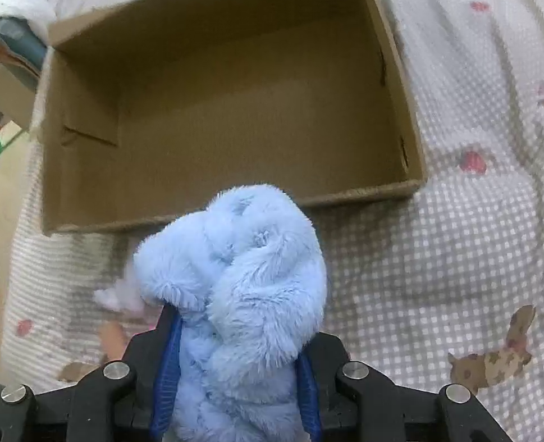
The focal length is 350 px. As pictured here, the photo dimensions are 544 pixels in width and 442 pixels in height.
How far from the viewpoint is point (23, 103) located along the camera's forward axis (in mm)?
783

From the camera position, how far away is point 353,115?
271 mm

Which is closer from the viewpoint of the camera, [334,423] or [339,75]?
[334,423]

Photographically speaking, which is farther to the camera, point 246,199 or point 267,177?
point 267,177

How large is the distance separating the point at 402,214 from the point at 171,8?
0.803ft

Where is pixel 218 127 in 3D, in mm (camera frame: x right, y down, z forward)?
(-49, -87, 309)

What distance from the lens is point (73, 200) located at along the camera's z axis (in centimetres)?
27.6

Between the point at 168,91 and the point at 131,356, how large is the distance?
0.310m

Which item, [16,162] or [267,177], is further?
[16,162]

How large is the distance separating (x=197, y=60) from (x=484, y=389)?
373 mm

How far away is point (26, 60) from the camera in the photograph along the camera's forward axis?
0.487 m

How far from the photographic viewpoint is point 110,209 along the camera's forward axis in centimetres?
32.2

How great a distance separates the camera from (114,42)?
27.2 cm

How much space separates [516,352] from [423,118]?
0.193 m

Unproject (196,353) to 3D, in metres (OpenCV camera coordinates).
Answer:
(-0.022, 0.039, 0.095)

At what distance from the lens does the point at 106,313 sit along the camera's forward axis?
281mm

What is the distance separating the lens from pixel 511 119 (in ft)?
0.763

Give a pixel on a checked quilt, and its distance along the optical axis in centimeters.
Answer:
(492, 223), 19.8 centimeters
